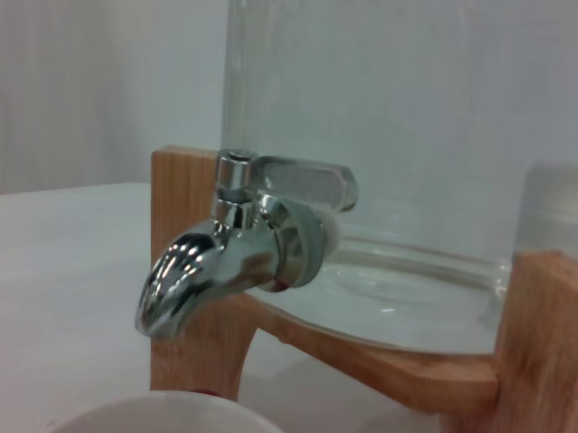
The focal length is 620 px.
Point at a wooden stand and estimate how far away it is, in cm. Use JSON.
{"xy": [519, 431], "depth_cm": 18.7}
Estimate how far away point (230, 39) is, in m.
0.217
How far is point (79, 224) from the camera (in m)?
0.597
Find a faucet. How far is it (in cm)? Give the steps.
Pixel: (266, 238)
Opposite edges: (198, 223), (304, 284)
Apparent size = sqrt((304 - 198)^2 + (284 - 223)^2) = 122 px
True size: about 4.2 cm
Distance from the camera = focal length * true size / apparent size = 620 * 4.2 / 122 = 21.3 cm
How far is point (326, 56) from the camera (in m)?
0.187
